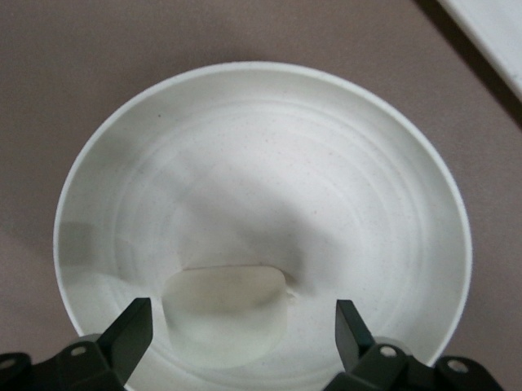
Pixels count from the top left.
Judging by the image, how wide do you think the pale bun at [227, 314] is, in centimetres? 6.2 centimetres
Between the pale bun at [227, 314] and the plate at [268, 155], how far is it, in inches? 3.2 inches
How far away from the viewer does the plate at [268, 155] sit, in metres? 0.157 metres
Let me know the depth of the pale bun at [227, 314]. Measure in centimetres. 15.7 centimetres
